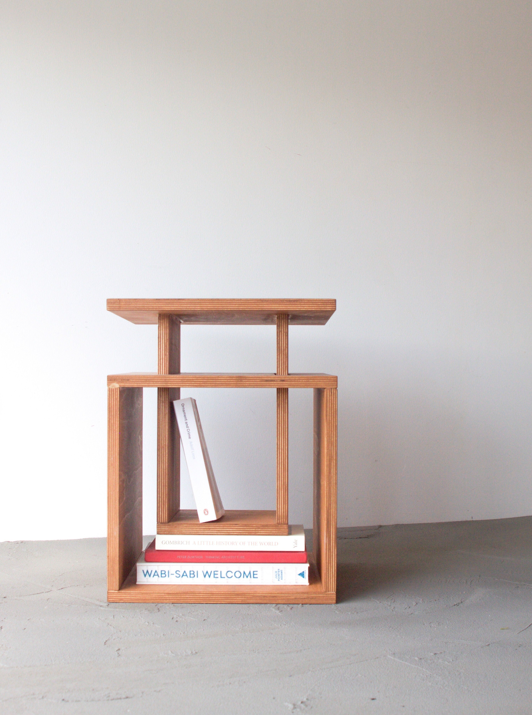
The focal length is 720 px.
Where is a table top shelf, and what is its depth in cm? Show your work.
Location: (223, 311)
Opposite edges: (107, 309), (332, 311)
Size in the image = sqrt((332 - 107)^2 + (311 - 309)^2) = 225 px
True size: about 34.0 cm
Depth = focal length * true size / size in the image = 720 * 34.0 / 225 = 108.8 cm
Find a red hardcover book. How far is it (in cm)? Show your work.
Location: (223, 556)
Opposite edges: (144, 555), (305, 558)
Size in the image = sqrt((305 - 144)^2 + (558 - 555)^2) = 161 px
True size: about 24.9 cm
Depth = focal length * true size / size in the image = 720 * 24.9 / 161 = 111.4 cm
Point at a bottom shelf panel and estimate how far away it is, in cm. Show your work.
Location: (223, 593)
Opposite edges: (107, 593), (334, 593)
Size in the image = 334 - 107 = 227 px
True size: about 34.2 cm
Depth = focal length * true size / size in the image = 720 * 34.2 / 227 = 108.5 cm
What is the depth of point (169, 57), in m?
1.450
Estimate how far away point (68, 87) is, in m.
1.423
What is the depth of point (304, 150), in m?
1.491
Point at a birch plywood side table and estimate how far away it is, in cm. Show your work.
Location: (169, 451)
Opposite edges: (208, 601), (221, 301)
Size in the image = sqrt((221 - 208)^2 + (601 - 301)^2) = 300 px
True size: about 46.3 cm
Depth = focal length * true size / size in the image = 720 * 46.3 / 300 = 111.1 cm
